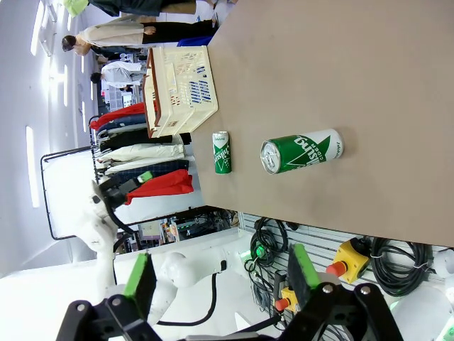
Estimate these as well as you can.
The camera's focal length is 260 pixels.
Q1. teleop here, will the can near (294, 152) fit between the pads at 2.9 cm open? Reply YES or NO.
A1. NO

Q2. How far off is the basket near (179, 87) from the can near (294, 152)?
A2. 57.6 cm

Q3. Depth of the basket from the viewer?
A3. 79.9 cm

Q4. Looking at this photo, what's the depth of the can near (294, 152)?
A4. 35.1 cm

